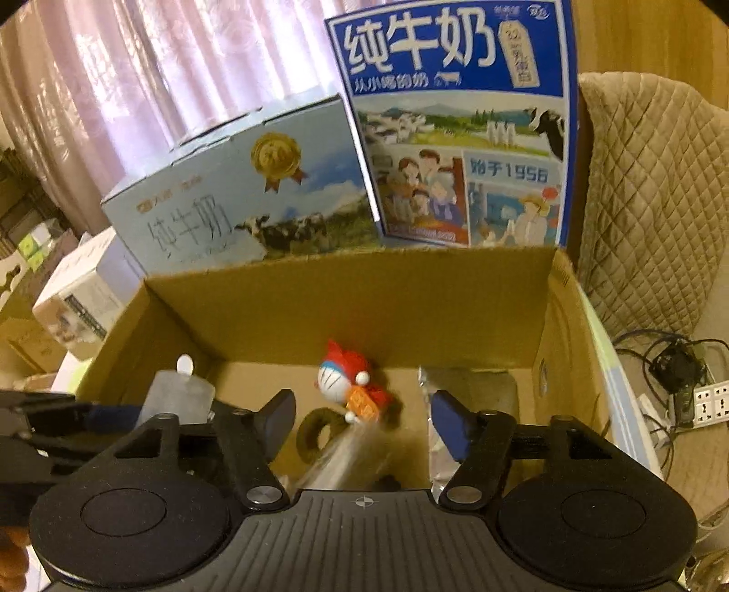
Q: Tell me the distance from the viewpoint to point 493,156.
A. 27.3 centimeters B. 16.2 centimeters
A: A
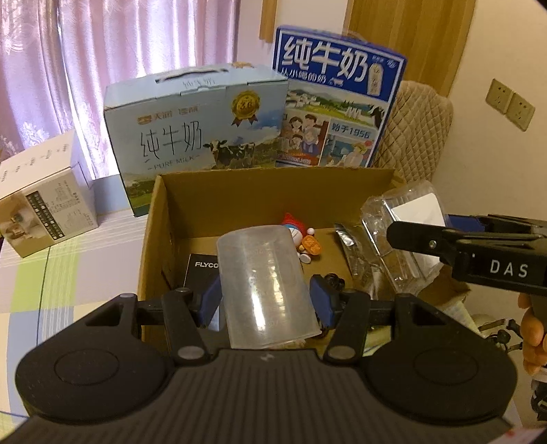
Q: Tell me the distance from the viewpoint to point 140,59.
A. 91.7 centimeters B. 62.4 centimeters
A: A
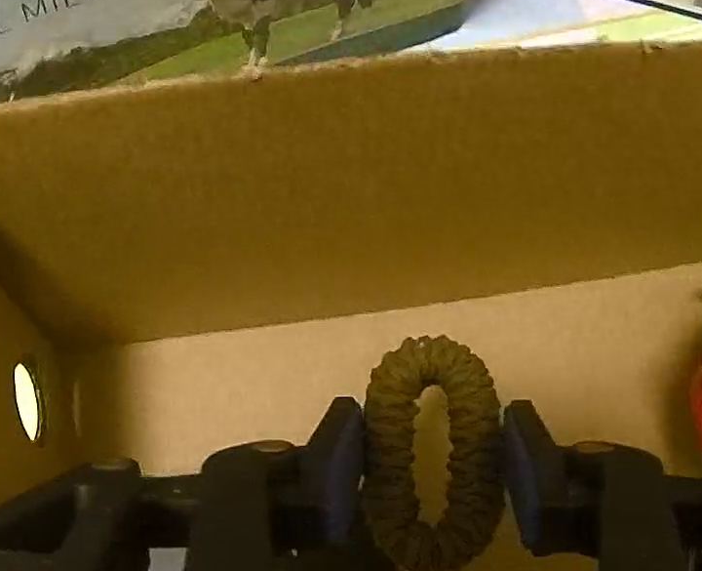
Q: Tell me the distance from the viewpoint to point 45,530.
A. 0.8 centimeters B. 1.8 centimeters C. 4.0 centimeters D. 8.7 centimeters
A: D
